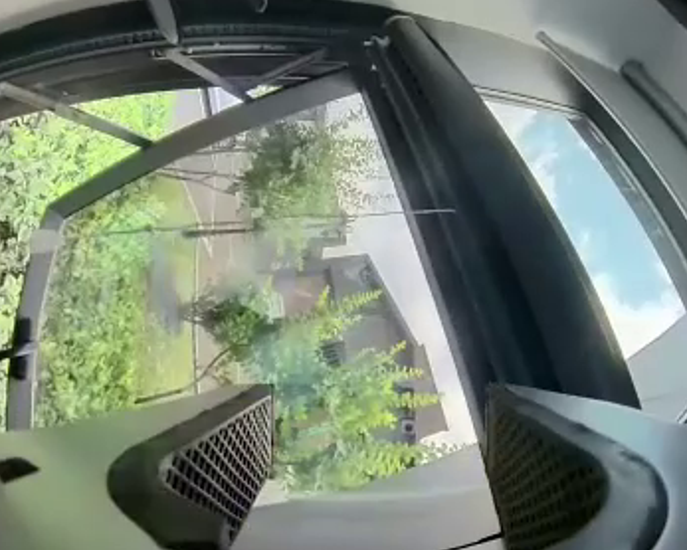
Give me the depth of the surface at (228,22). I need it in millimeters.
324 mm.

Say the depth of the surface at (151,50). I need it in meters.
0.330 m, roughly.

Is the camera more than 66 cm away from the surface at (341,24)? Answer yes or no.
no

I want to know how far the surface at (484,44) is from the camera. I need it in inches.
17.2 in from the camera.

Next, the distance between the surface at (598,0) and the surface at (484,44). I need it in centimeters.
My estimate is 27.4 cm.

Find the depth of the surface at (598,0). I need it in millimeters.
Close to 317 mm.

